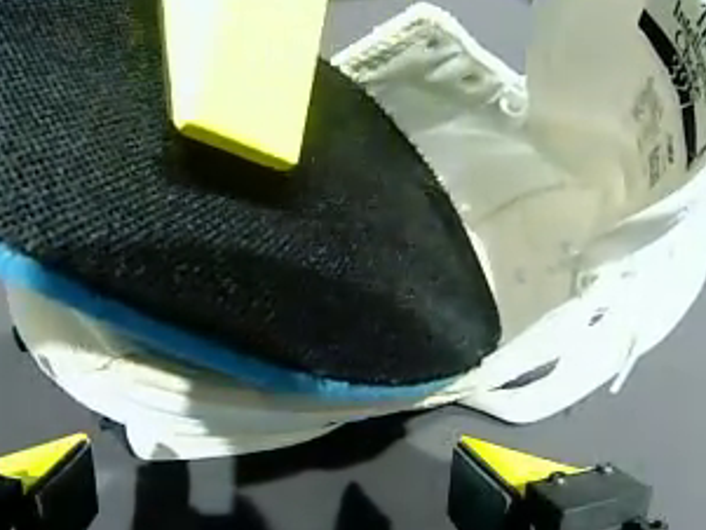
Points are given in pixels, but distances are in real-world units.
pixel (x=479, y=430) → pixel (x=238, y=92) length: 177 mm
pixel (x=613, y=388) → pixel (x=392, y=491) length: 103 mm
pixel (x=238, y=510) → pixel (x=618, y=402) length: 180 mm
farther object (pixel (x=392, y=491) | pixel (x=618, y=402)): pixel (x=618, y=402)
distance from camera to pixel (x=238, y=510): 170 mm
nearest pick (pixel (x=479, y=430), pixel (x=238, y=92)): pixel (x=238, y=92)
pixel (x=613, y=388) depth (from camera): 189 mm
pixel (x=657, y=446) z distance from camera: 205 mm
